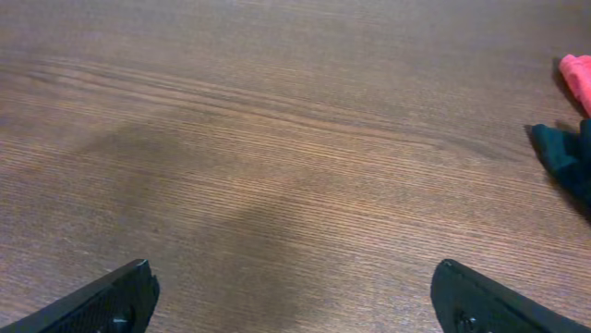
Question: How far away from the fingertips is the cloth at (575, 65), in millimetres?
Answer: 368

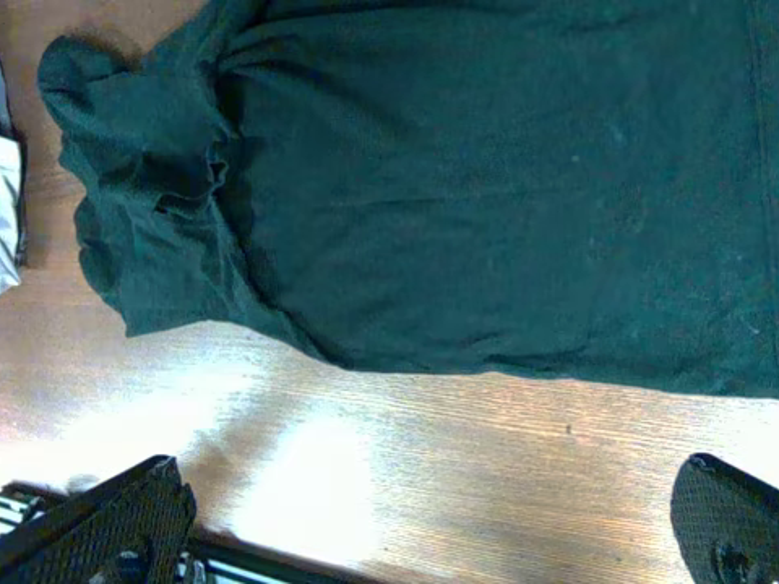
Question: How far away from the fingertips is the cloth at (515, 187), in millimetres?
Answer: 243

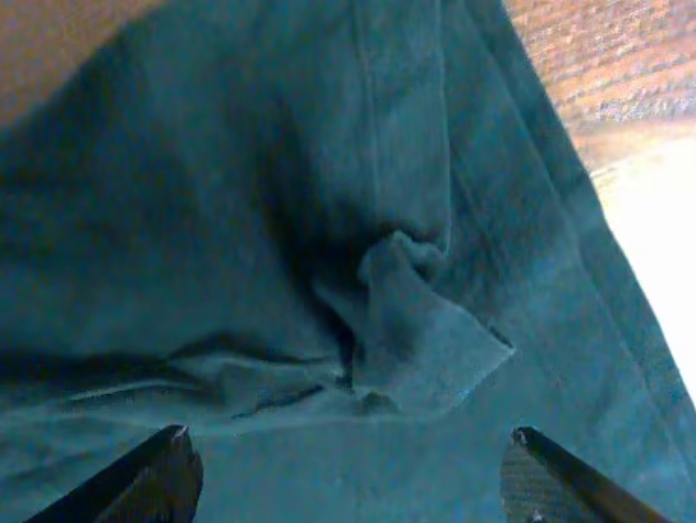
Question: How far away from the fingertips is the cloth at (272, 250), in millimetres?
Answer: 84

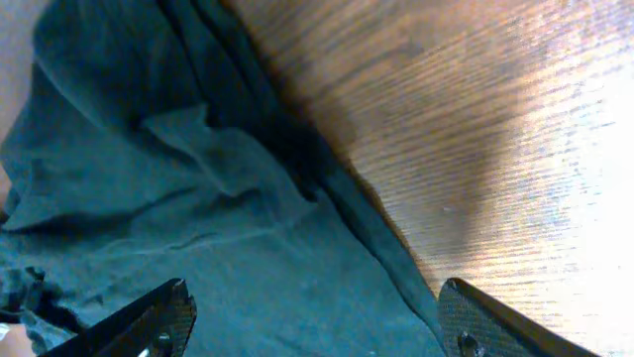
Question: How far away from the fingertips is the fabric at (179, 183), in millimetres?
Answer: 95

